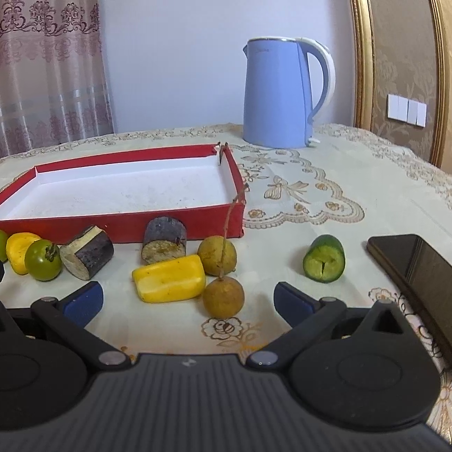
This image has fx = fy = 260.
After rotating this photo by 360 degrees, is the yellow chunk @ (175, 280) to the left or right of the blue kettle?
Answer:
left
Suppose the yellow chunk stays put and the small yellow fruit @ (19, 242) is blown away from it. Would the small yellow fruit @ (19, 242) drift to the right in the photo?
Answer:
no
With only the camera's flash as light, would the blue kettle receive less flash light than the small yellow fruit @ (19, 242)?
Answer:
yes
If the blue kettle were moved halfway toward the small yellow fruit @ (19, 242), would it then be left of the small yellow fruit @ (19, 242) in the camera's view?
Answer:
no
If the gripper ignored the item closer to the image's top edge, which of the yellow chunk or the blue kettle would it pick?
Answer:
the yellow chunk
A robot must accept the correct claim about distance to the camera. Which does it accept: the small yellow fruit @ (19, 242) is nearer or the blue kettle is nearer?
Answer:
the small yellow fruit is nearer
